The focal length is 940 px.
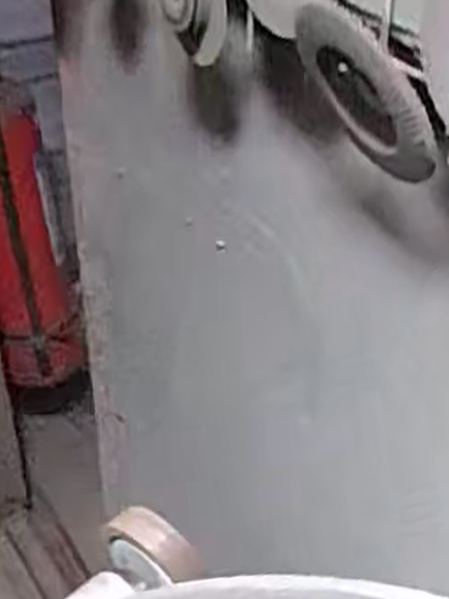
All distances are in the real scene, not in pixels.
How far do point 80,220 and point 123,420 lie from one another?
249 mm

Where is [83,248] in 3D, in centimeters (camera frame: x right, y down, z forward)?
(-13.7, -4.8, 94.0)

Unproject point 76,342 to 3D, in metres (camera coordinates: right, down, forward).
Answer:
(-0.262, 0.078, 1.686)

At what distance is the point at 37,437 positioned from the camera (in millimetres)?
1918

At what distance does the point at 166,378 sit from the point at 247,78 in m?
0.455

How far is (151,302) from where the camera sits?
90.8 cm

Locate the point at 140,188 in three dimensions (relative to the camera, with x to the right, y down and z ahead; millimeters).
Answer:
(-72, -95, 836)

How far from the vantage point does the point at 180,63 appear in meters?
0.627

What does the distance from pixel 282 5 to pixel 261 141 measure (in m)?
0.117

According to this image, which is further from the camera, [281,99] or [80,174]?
[80,174]

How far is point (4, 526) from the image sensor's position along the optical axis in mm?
1794

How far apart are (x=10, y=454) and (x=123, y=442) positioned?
2.453ft

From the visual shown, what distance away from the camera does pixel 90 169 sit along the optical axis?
882mm

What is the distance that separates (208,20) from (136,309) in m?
0.428

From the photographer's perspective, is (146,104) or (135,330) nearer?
(146,104)

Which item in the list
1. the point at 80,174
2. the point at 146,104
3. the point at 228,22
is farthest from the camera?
the point at 80,174

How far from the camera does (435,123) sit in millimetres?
408

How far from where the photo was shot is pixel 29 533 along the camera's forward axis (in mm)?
1797

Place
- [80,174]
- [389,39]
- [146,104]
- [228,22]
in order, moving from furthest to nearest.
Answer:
[80,174] → [146,104] → [228,22] → [389,39]

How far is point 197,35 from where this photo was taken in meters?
0.562

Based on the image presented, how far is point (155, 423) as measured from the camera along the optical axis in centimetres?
104.8

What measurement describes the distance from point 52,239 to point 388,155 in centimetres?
123.1
